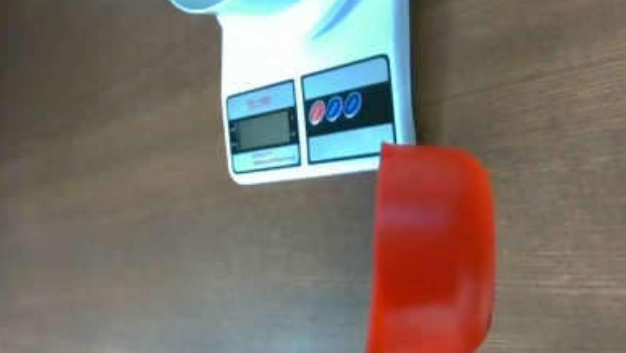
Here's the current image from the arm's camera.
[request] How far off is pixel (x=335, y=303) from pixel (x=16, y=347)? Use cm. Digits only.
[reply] 51.1
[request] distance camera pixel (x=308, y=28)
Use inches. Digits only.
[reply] 12.6
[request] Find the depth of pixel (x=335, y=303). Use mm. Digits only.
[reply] 331
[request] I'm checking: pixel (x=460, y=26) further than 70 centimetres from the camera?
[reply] no
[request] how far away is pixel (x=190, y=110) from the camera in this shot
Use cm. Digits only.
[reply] 45.9
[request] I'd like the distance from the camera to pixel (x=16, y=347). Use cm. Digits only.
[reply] 66.5
